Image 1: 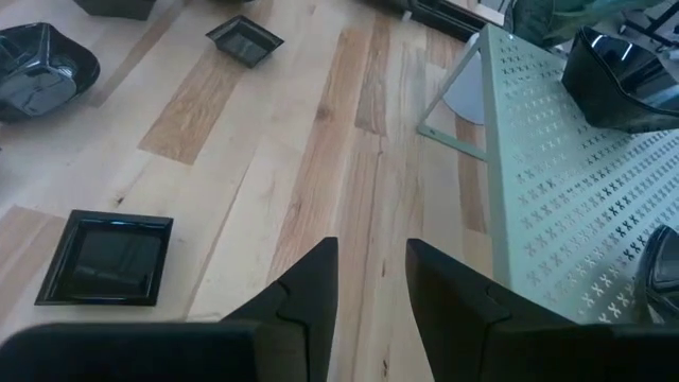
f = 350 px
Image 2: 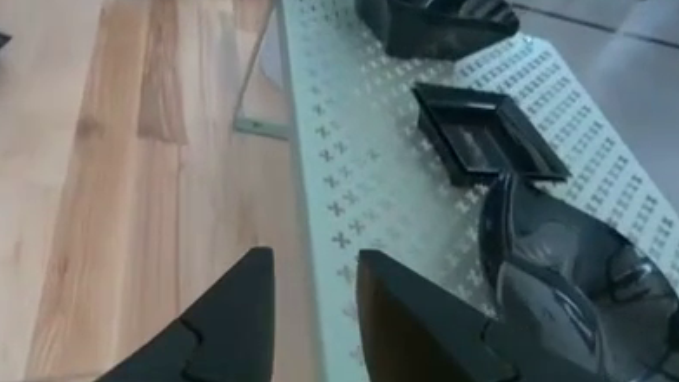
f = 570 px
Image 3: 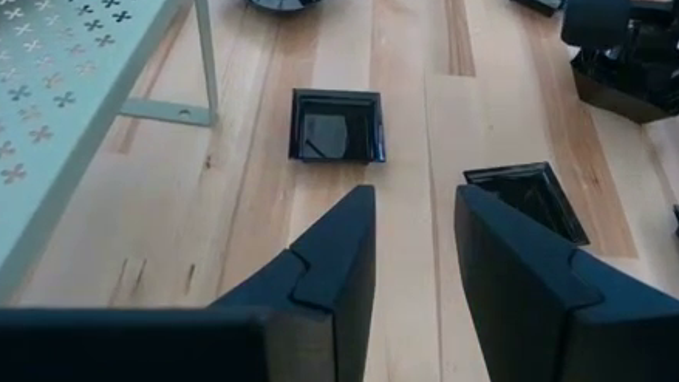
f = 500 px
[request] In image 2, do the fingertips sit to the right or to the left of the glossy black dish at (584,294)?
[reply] left
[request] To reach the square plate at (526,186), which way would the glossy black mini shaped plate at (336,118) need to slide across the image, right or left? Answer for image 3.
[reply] right
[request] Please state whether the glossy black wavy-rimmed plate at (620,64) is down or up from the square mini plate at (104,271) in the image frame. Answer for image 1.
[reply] up
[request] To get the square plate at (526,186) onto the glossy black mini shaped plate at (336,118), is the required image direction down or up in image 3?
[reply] up
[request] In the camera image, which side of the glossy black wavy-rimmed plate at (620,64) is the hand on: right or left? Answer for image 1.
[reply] left
